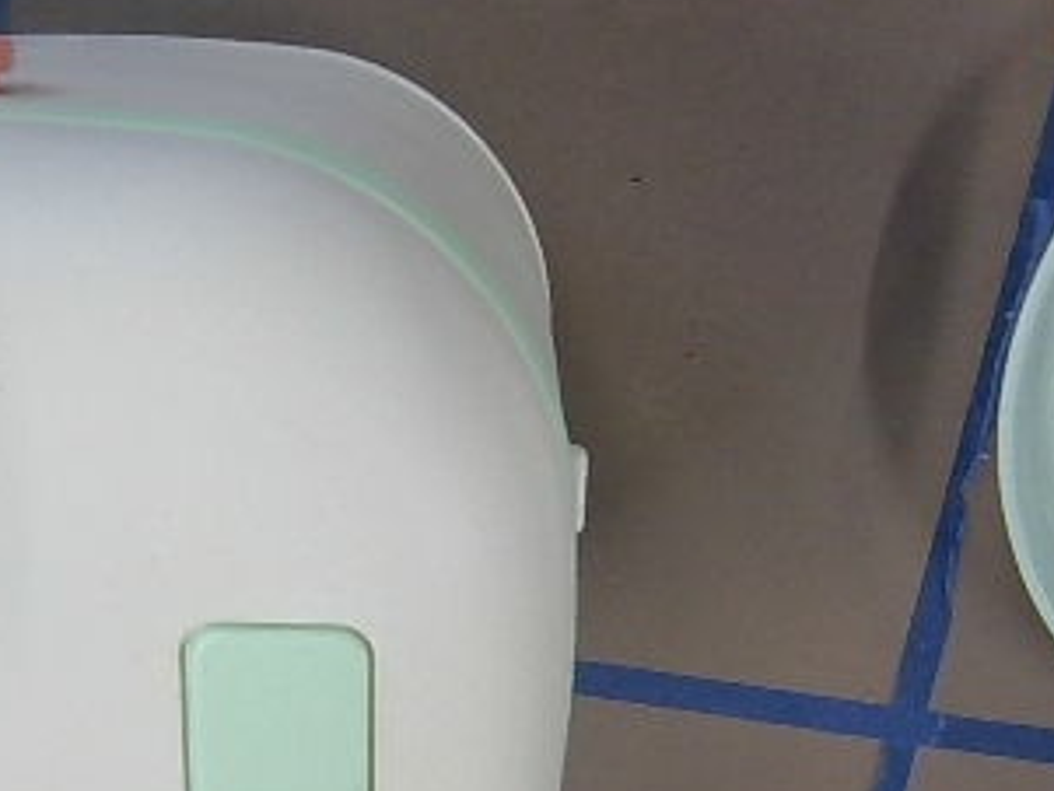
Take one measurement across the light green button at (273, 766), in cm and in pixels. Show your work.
True span ≈ 2.5 cm
Edge pixels: (187, 766), (369, 766)
Apparent span = 369 − 187 = 182 px
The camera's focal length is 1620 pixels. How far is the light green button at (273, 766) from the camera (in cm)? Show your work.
Depth = focal length × true span / apparent span = 1620 × 2.5 / 182 = 22.3 cm
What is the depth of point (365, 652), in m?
0.217
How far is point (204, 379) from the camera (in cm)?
20.5
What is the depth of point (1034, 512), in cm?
37.3
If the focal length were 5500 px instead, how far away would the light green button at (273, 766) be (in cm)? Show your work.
Depth = focal length × true span / apparent span = 5500 × 2.5 / 182 = 75.5 cm
